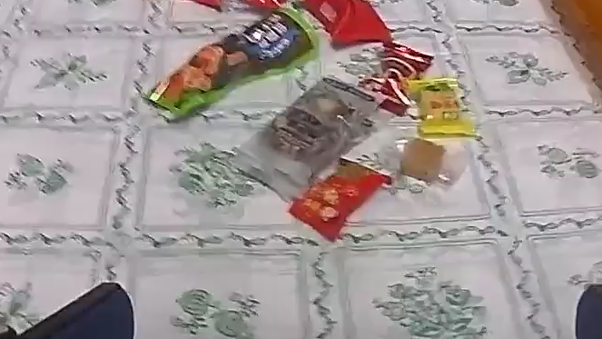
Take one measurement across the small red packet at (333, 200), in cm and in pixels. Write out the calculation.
Real span: about 4.2 cm
Edges: (309, 226), (363, 168)
Apparent span = sqrt((363 - 309)^2 + (226 - 168)^2) = 79 px
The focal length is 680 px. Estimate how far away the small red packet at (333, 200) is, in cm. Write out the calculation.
Depth = focal length * real span / apparent span = 680 * 4.2 / 79 = 36.2 cm
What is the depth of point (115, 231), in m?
0.329
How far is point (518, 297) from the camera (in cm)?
32.3
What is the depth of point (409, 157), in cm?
37.6
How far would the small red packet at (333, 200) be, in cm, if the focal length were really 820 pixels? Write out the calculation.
Depth = focal length * real span / apparent span = 820 * 4.2 / 79 = 43.6 cm
